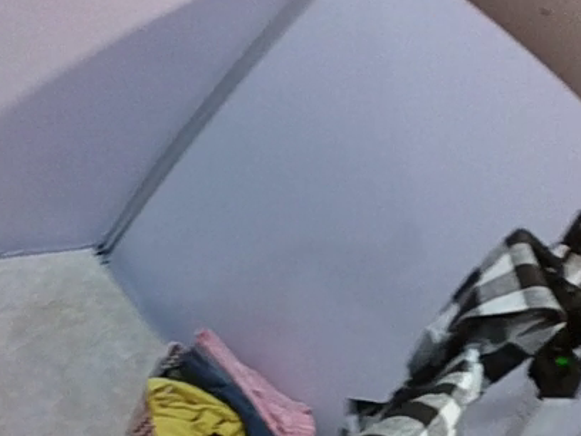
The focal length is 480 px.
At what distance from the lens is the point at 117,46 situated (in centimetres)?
71.4

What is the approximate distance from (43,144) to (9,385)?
1.309 feet

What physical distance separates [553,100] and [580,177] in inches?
5.64

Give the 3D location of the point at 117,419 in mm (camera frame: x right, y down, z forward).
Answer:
(-299, 341, 746)

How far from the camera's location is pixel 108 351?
85.9cm

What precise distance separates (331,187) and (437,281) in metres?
0.267

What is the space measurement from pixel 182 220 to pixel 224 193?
0.399 feet

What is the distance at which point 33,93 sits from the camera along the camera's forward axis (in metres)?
0.653

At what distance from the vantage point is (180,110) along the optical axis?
3.198 feet

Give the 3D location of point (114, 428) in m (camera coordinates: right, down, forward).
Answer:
(-0.299, 0.349, 0.727)

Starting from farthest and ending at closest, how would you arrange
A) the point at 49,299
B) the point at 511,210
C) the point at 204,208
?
the point at 204,208, the point at 49,299, the point at 511,210

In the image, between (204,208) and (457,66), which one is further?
(204,208)

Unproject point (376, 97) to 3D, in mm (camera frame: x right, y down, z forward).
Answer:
(161, -228, 888)

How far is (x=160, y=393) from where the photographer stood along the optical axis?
709mm

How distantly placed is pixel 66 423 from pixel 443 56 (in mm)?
907

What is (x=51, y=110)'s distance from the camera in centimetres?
70.5

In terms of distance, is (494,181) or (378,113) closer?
(494,181)

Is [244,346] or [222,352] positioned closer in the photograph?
[222,352]

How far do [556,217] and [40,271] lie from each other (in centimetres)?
97.9

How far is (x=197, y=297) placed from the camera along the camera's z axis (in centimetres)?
104.5

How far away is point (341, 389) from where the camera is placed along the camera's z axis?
2.991 ft

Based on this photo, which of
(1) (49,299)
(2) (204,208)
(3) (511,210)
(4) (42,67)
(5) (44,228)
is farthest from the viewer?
(2) (204,208)

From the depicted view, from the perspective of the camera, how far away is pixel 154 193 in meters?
1.092
